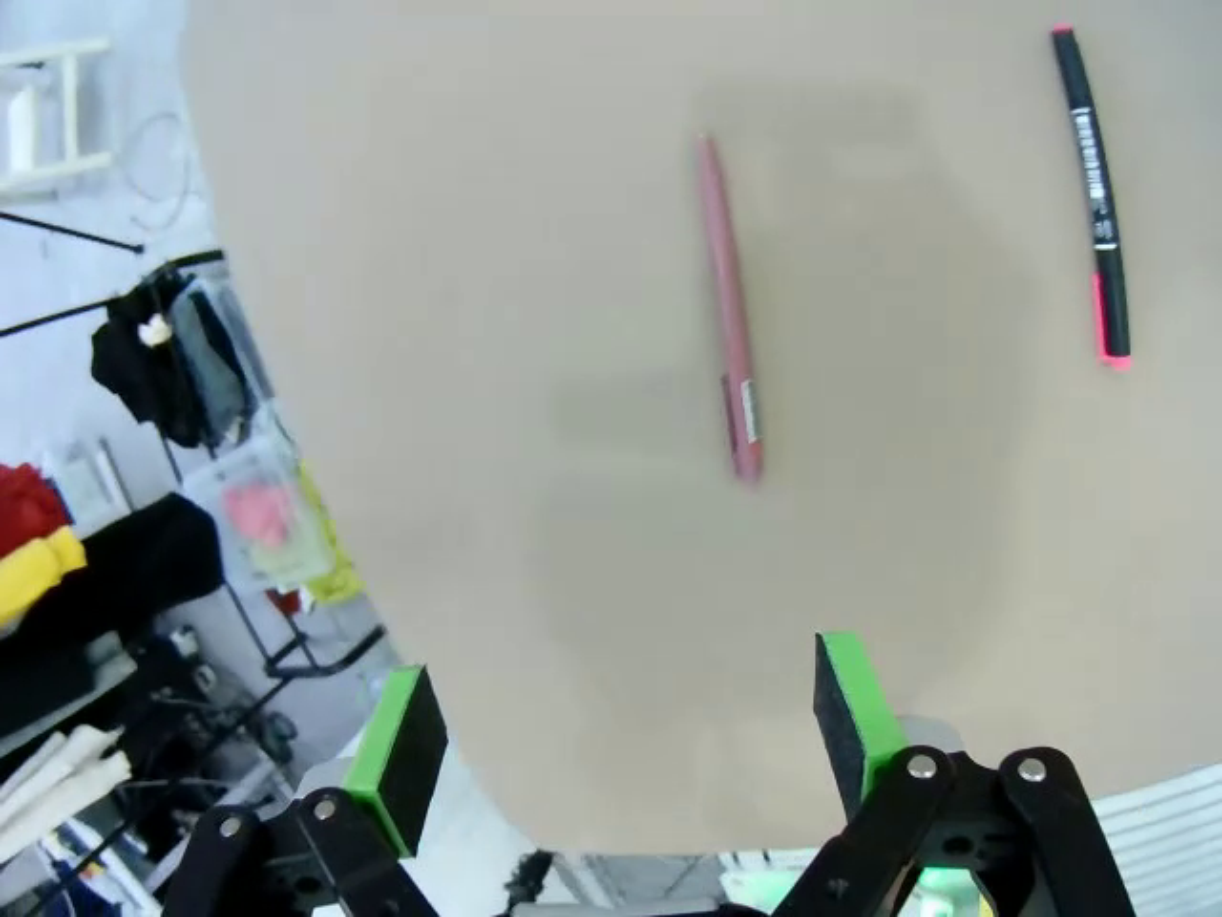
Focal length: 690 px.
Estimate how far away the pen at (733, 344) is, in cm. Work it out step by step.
True size ≈ 14.1 cm
Opposite edges: (709, 137), (749, 481)
Size in the image = √((749 − 709)² + (481 − 137)²) = 346 px
Distance from the camera = focal length × true size / size in the image = 690 × 14.1 / 346 = 28.1 cm
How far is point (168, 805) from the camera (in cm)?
212.6
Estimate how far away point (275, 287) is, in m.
0.333
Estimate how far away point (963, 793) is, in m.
0.092
